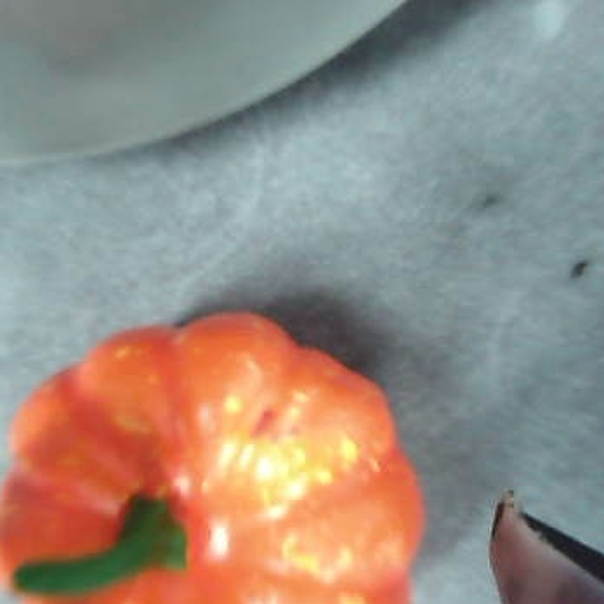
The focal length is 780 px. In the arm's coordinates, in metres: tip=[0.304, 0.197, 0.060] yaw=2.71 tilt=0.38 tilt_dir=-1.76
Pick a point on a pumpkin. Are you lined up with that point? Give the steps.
Pumpkin: pixel (209, 523)
Spot straight below the gripper: (222, 521)
Error right in the picture ≈ -0.003 m
Error up in the picture ≈ 0.000 m
Picture right, in the arm's axes = (cos(yaw), sin(yaw)) = (cos(2.71), sin(2.71)) = (-0.908, 0.418)
Picture up, in the arm's axes = (-sin(yaw), cos(yaw)) = (-0.418, -0.908)
Move = error right × picture right + error up × picture up = -0.003 × (-0.908, 0.418) + 0.000 × (-0.418, -0.908) = (0.003, -0.001) m
Target = tip + move = (0.304, 0.197) + (0.003, -0.001) = (0.307, 0.196) m
Length of the move = √(0.003² + (-0.001)²) = 0.003 m
Lined up (within 0.02 m)? 0.003 < 0.02, so yes
